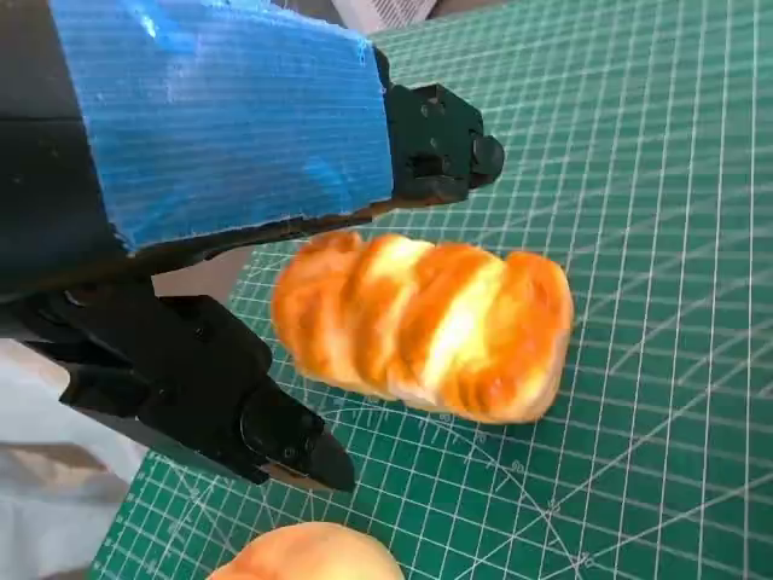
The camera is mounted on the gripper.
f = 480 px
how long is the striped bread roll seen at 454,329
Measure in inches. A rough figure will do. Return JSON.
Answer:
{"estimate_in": 4}
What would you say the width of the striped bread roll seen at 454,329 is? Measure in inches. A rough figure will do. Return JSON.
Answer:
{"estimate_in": 2}
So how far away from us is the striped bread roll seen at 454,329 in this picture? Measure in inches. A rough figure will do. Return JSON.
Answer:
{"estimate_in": 6}
